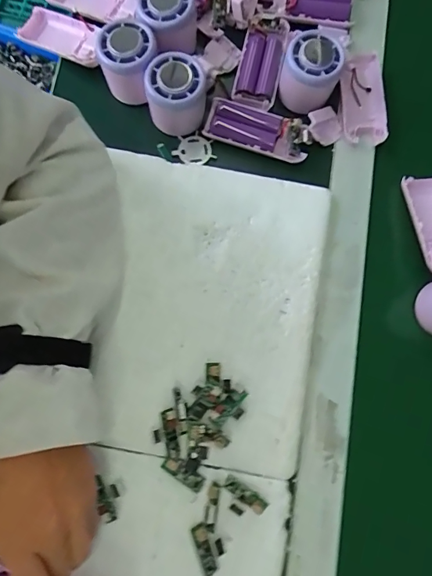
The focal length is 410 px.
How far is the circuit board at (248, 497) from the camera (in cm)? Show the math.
Edges: (224, 481), (265, 509)
Real size ≈ 4.2 cm
Apparent size = √((265 - 224)² + (509 - 481)²) = 50 px
Distance from the camera = focal length · real size / apparent size = 410 · 4.2 / 50 = 34.4 cm
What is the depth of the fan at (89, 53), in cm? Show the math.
Edges: (24, 23), (147, 100)
Real size ≈ 14.7 cm
Apparent size = √((147 - 24)² + (100 - 23)²) = 145 px
Distance from the camera = focal length · real size / apparent size = 410 · 14.7 / 145 = 41.6 cm
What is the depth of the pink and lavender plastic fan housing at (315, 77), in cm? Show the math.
Edges: (306, 30), (306, 114)
Real size ≈ 8.3 cm
Apparent size = 114 - 30 = 84 px
Distance from the camera = focal length · real size / apparent size = 410 · 8.3 / 84 = 40.5 cm
